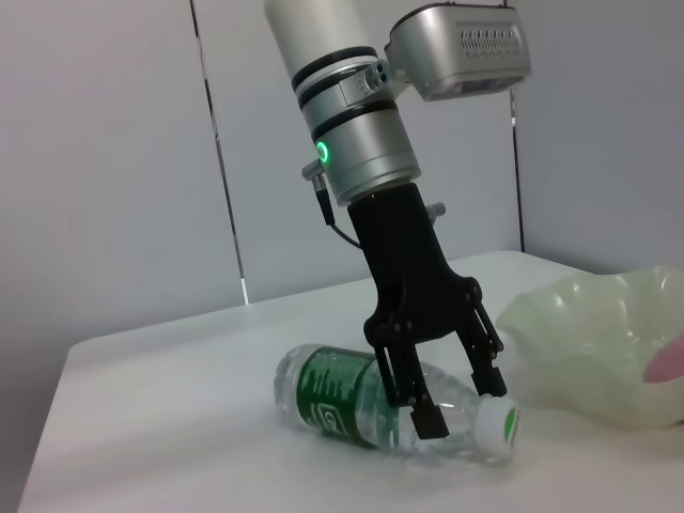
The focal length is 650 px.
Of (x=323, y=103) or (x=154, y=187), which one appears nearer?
(x=323, y=103)

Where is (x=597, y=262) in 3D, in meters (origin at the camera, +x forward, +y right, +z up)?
(0.790, 0.302, -0.005)

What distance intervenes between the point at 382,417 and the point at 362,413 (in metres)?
0.014

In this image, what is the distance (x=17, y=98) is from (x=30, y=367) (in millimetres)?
322

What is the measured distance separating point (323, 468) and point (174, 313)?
463 millimetres

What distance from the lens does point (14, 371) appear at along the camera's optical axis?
0.802 m

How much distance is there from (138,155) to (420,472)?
0.550 meters

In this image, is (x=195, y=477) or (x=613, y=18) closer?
(x=195, y=477)

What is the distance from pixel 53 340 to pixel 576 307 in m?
0.616

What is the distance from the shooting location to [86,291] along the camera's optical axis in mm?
807

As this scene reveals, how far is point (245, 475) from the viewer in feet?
1.433

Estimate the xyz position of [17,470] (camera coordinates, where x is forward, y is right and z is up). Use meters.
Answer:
(0.826, -0.419, -0.269)

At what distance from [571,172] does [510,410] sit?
1.631 ft

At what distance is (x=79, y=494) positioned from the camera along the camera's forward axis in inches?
17.45

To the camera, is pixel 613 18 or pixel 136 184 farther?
pixel 136 184

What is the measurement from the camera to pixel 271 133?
82.6cm

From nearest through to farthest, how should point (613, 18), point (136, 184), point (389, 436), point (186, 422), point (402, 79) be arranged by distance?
point (402, 79), point (389, 436), point (186, 422), point (613, 18), point (136, 184)

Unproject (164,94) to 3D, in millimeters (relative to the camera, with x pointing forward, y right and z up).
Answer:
(783, -223, 197)

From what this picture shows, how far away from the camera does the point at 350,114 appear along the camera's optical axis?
0.364m

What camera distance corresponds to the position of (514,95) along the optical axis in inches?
34.98

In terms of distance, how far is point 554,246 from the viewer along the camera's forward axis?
0.875 meters

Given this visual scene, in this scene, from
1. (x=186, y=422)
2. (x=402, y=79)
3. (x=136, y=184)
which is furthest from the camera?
(x=136, y=184)

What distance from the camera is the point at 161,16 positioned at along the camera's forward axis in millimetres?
764
